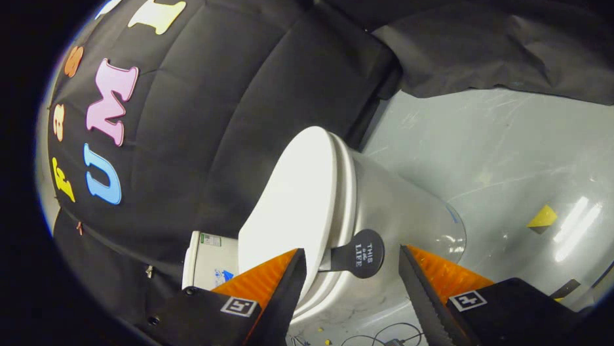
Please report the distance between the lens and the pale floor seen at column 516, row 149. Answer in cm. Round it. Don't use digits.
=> thirty-three centimetres
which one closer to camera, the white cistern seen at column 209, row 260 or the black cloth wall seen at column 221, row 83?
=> the white cistern
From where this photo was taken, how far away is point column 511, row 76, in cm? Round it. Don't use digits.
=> thirty-two centimetres
